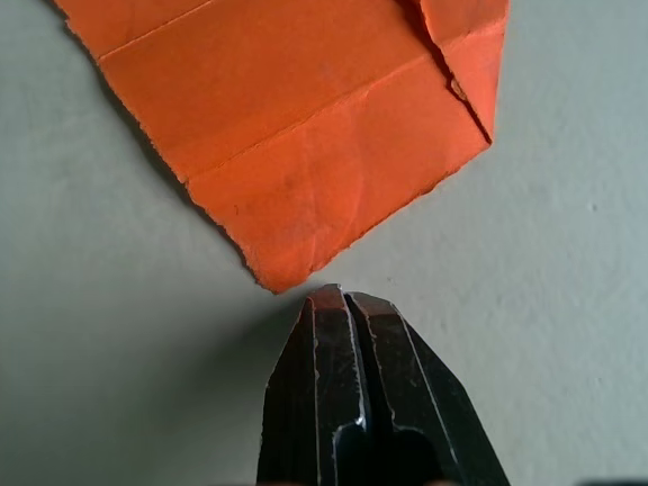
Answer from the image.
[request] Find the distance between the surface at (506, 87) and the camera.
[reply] 12.4 cm.
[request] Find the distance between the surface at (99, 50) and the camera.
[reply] 10.3 cm.
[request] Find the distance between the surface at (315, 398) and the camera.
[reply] 6.1 cm.
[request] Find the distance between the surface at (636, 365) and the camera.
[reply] 11.9 cm.
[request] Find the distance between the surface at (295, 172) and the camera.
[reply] 10.6 cm.
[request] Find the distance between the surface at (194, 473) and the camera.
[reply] 9.4 cm.
